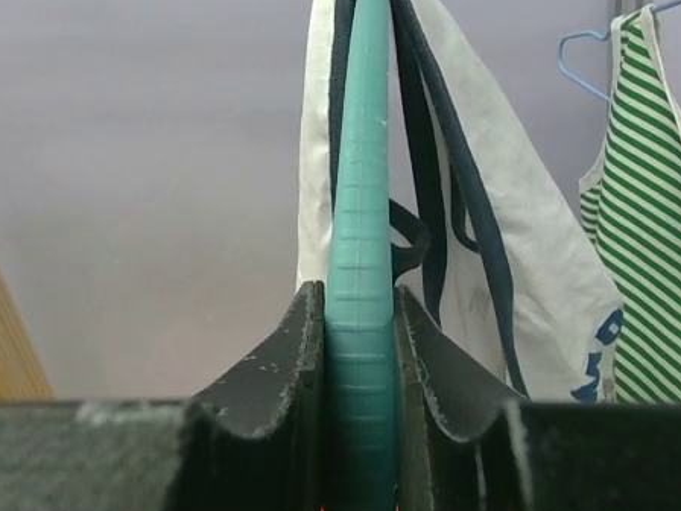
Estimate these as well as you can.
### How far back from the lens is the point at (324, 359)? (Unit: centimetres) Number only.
10.5

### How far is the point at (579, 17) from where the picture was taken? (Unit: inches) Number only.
23.5

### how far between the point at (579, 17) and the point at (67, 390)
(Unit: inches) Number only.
25.0

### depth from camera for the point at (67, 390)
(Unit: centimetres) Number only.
58.7

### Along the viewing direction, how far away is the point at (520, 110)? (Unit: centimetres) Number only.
62.0

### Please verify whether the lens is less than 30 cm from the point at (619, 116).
No.

